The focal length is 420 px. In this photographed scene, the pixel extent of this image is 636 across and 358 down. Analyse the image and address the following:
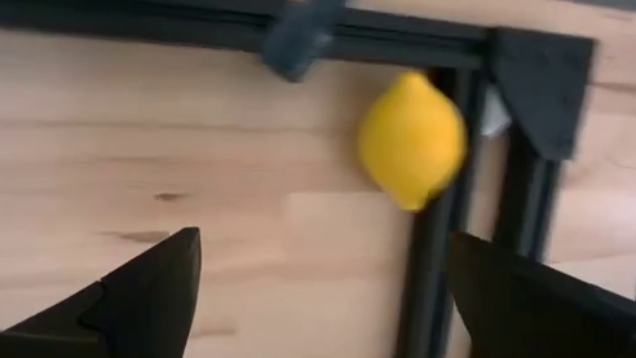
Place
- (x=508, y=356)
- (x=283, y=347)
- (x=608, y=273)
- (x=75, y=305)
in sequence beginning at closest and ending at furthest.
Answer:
(x=75, y=305) < (x=508, y=356) < (x=283, y=347) < (x=608, y=273)

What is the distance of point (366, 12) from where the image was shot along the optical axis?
0.175 meters

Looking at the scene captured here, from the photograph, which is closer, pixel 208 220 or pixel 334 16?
pixel 334 16

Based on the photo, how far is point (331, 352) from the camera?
0.236 m

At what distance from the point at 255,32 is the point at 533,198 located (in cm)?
17.3

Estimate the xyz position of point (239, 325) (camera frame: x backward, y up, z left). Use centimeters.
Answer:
(-21.2, -7.5, 4.0)

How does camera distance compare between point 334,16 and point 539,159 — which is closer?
point 334,16

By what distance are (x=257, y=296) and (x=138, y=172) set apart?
8.6 cm

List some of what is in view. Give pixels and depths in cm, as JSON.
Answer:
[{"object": "lemon", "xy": [413, 140], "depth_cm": 19.1}, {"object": "black frame rail", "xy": [129, 10], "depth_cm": 14.5}]

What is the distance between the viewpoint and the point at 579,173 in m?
0.276

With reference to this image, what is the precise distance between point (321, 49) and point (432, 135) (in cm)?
6.4

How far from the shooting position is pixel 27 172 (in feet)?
0.532

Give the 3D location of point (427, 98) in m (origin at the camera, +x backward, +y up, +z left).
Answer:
(-0.190, 0.035, -0.048)

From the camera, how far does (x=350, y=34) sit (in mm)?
180

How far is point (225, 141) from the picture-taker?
0.186 m

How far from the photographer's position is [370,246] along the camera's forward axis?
229 mm

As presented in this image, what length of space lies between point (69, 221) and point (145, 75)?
0.233 ft

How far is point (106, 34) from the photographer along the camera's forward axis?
14.4 centimetres
